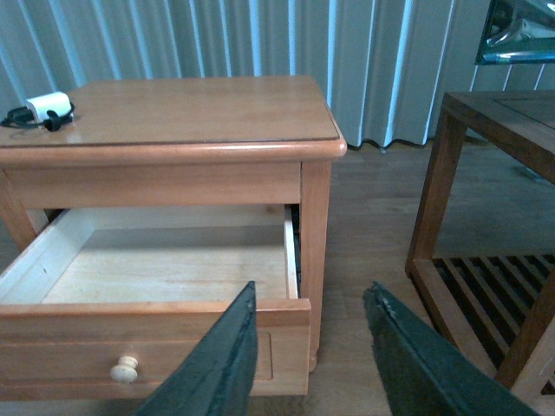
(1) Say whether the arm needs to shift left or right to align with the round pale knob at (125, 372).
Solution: Should be left.
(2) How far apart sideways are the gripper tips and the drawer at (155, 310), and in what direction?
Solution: About 12.0 centimeters left.
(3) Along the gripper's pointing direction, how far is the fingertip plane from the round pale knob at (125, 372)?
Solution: Approx. 13.2 centimeters.
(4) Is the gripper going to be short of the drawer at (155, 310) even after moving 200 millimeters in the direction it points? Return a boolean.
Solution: False
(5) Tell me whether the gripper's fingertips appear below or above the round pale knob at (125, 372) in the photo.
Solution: In the photo, the gripper's fingertips are above the round pale knob at (125, 372).
